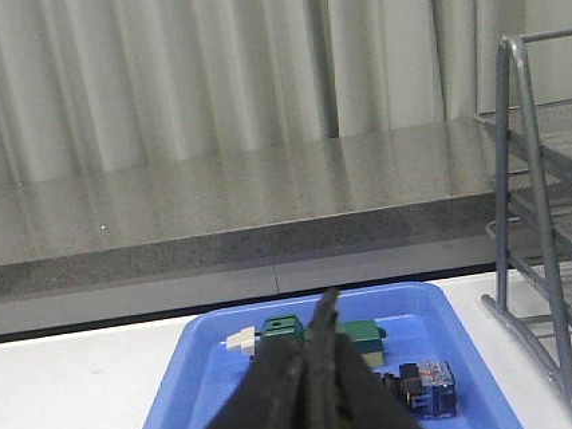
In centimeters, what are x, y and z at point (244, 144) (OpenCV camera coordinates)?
(-8.3, -14.0, 131.4)

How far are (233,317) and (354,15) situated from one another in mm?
774

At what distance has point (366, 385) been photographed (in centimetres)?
9.7

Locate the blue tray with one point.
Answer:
[209,402]

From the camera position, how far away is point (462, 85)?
1.27 meters

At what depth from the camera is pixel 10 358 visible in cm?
74.1

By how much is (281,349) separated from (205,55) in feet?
4.07

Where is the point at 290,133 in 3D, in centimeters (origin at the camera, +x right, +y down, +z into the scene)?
(0.8, -16.4, 132.9)

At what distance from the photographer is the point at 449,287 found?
0.73 metres

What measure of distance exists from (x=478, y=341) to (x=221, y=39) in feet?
2.81

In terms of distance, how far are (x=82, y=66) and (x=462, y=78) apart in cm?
72.6

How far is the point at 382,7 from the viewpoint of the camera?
1235 millimetres

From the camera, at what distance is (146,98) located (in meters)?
1.31

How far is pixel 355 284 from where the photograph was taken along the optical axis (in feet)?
2.54

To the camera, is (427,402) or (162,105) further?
(162,105)

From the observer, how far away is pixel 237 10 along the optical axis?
4.056 feet

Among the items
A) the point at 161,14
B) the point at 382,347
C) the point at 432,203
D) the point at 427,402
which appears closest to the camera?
the point at 427,402

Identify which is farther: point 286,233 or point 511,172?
point 286,233
